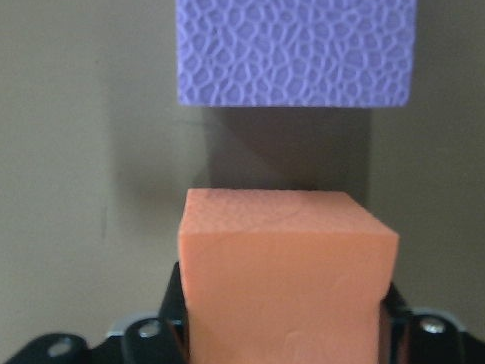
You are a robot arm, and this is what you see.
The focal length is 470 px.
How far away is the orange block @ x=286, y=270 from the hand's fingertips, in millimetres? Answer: About 35 millimetres.
